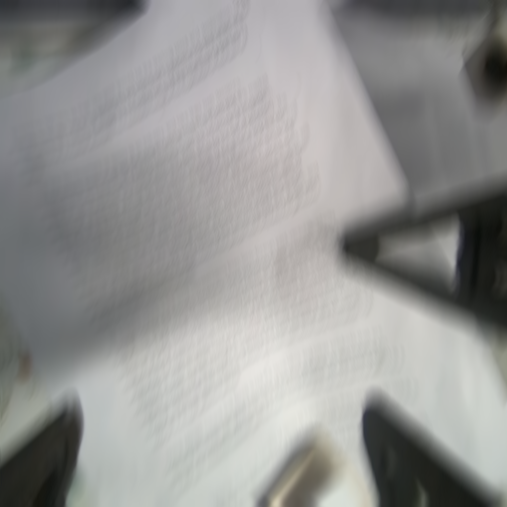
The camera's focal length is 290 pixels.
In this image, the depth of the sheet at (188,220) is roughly seventeen centimetres.
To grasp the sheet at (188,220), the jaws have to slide left.
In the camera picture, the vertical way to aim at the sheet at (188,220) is up.
